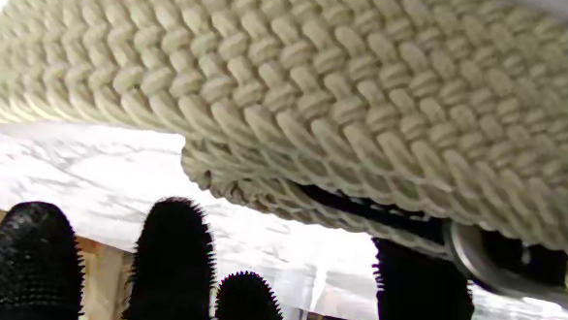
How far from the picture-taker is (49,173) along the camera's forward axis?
0.28 m

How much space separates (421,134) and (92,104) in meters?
0.05

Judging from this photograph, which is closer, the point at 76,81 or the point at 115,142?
the point at 76,81

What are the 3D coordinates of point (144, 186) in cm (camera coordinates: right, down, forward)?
(-7.1, 1.4, 26.7)

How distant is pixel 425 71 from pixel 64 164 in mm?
231

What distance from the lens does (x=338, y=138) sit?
0.07 m

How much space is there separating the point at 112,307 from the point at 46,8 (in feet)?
3.01

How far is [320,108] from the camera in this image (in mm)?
69

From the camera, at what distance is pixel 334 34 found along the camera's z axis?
0.232ft

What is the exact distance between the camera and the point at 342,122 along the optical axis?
0.07 meters

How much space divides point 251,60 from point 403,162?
2.4 cm

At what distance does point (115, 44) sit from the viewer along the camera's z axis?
0.257ft

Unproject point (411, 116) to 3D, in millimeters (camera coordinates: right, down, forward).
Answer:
(16, -5, 69)

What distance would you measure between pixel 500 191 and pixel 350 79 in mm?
25

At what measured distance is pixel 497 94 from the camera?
0.07 meters

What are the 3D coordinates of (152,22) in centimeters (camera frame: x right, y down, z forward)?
(-1.9, -1.9, 7.6)

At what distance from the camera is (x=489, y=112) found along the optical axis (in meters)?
0.07

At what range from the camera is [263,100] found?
6.9cm

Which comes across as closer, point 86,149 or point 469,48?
point 469,48

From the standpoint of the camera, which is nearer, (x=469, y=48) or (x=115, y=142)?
(x=469, y=48)

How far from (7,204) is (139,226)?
0.14 m
